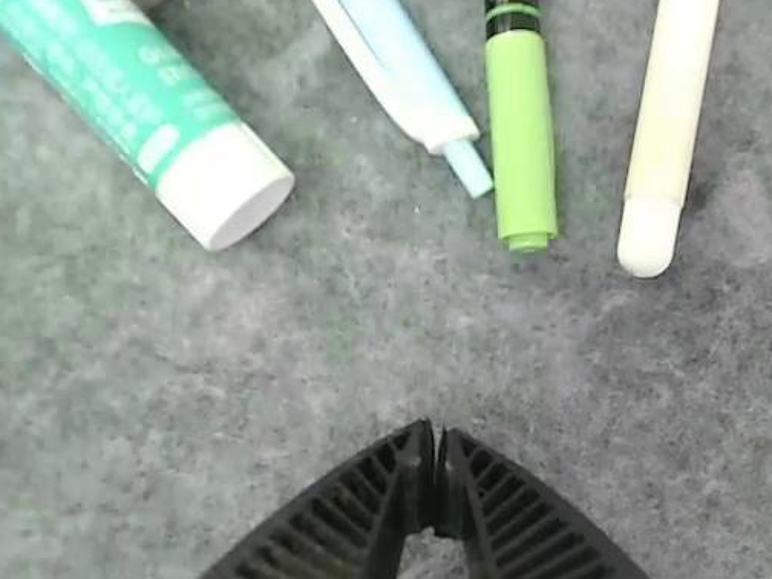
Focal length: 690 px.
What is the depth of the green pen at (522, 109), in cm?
13.6
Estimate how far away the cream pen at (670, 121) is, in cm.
14.7
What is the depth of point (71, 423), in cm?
12.4
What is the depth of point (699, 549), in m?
0.144
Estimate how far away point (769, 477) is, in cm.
14.8
